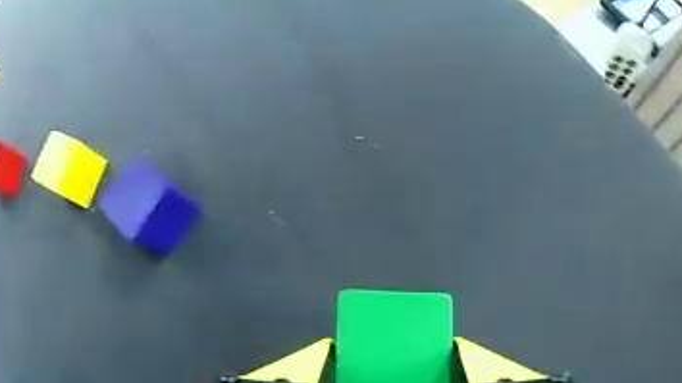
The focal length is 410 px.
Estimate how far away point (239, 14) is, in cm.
22.2
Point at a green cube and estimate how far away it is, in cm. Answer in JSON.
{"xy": [393, 345], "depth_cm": 10.1}
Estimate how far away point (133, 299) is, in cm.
16.6
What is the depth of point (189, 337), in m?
0.159
